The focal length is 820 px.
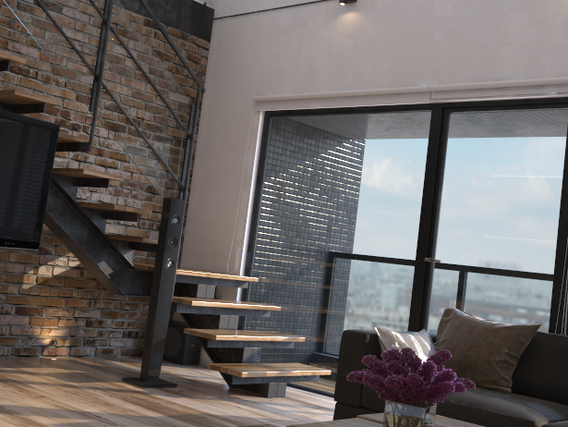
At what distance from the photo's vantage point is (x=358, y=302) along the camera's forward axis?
18.6 ft

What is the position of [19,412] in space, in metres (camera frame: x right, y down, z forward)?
(-1.28, 0.96, 3.99)

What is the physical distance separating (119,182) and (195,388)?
5.98ft

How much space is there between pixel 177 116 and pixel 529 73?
226 centimetres

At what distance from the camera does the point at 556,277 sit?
476 cm

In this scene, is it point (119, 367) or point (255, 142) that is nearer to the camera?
point (119, 367)

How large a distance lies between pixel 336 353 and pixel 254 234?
1202mm

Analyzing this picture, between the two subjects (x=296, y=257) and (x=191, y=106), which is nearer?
(x=191, y=106)

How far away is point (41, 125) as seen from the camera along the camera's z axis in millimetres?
4705

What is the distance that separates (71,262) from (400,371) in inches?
157

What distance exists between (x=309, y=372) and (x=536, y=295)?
62.0 inches

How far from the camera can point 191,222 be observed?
6.80 m

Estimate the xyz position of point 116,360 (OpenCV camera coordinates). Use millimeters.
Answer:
(-1251, 1102, 6170)

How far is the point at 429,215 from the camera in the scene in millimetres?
5354

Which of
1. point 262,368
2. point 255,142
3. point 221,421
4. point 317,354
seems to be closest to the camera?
point 221,421

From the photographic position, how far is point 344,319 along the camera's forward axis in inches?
225

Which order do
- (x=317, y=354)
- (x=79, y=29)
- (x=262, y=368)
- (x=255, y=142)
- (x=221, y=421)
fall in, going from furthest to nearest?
1. (x=255, y=142)
2. (x=317, y=354)
3. (x=262, y=368)
4. (x=79, y=29)
5. (x=221, y=421)

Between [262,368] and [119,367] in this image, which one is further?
[119,367]

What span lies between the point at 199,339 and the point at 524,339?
2.45m

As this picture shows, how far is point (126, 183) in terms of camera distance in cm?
638

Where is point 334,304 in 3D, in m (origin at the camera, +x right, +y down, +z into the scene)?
(0.36, 0.64, 5.80)

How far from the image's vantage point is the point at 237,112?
6.61 meters

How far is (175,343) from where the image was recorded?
644 cm
